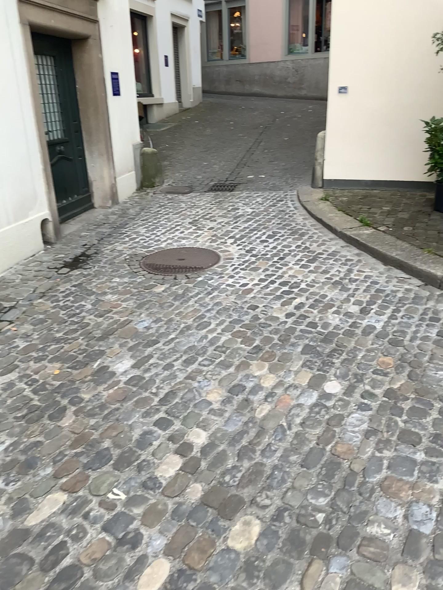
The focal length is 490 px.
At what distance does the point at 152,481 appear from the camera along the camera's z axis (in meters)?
1.95

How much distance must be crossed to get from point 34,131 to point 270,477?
389 cm

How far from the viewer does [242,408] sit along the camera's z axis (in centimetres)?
237

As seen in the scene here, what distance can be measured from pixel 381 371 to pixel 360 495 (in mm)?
902

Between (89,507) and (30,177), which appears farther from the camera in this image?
(30,177)

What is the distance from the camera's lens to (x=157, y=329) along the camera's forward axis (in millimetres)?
3152

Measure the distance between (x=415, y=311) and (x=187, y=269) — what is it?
181cm

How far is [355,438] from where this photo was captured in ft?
7.00

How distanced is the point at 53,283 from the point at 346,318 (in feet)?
7.65

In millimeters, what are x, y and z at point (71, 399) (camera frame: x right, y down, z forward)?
(-757, 561, 2496)

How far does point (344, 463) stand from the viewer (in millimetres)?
2002

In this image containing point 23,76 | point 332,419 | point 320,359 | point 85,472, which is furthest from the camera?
point 23,76

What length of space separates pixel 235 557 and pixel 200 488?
0.33 meters

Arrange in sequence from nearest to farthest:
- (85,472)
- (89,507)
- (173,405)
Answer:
(89,507)
(85,472)
(173,405)

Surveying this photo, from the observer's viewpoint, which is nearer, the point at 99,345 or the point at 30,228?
the point at 99,345

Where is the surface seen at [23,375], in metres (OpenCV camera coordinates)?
(-1.10, 0.48, 2.72)

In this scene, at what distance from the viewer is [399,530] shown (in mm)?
1696

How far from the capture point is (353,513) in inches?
69.6

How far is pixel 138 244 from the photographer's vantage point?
4.76 m

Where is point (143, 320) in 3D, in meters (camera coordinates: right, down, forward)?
(-0.52, 0.21, 3.28)

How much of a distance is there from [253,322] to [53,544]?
5.90 feet

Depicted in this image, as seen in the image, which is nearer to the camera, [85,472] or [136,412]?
[85,472]

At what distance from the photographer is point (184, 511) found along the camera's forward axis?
180 cm
